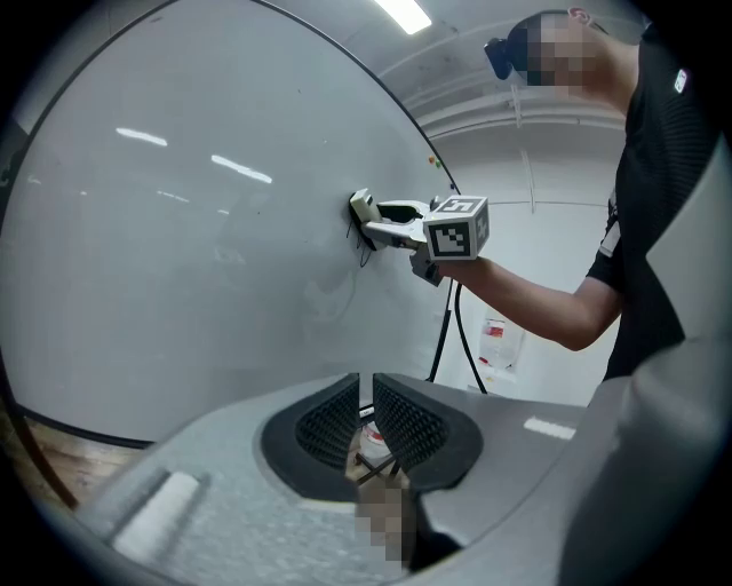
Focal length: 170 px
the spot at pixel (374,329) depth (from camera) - 401 mm
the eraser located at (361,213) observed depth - 284 mm
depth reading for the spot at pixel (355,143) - 298 mm
